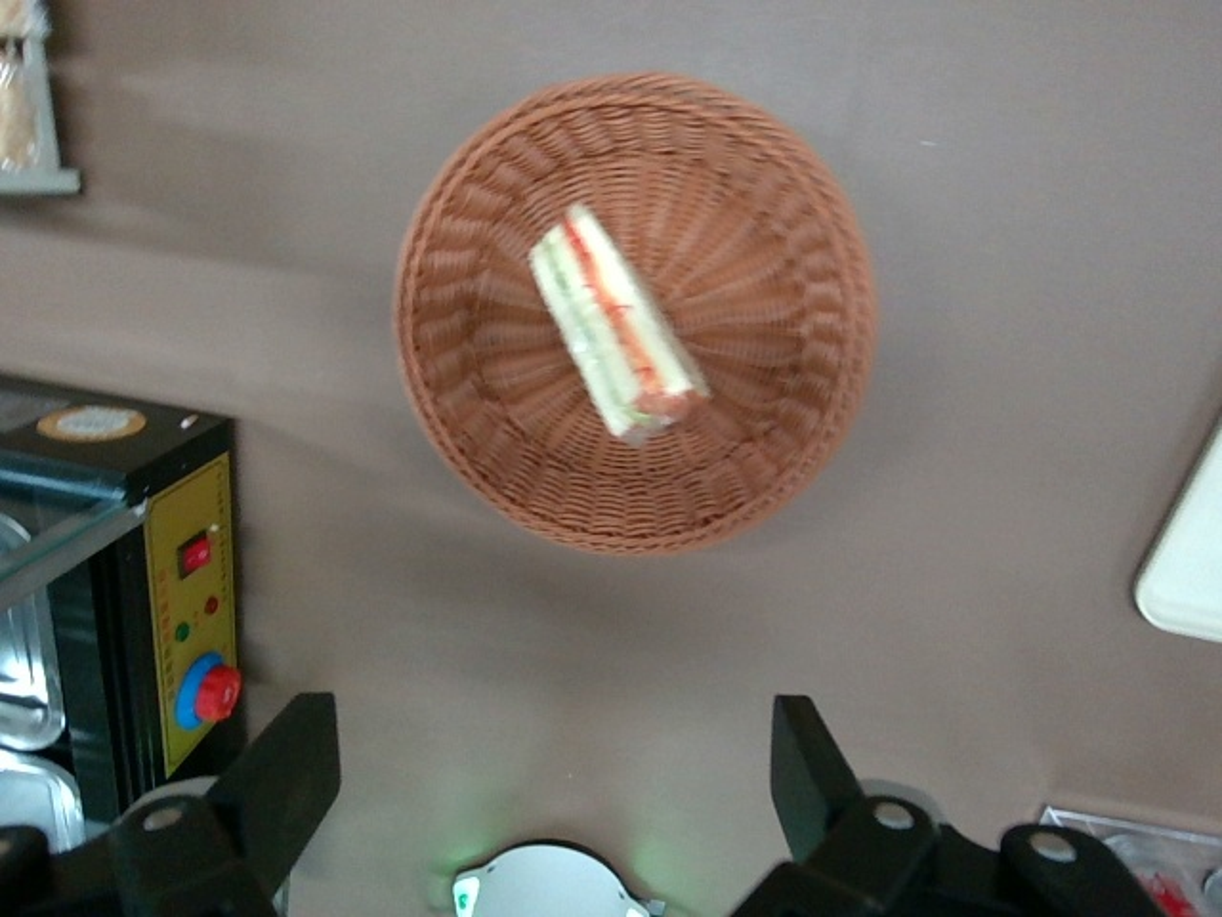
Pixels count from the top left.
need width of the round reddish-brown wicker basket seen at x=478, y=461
28.9 centimeters.
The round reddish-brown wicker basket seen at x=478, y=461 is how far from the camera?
50.2 centimeters.
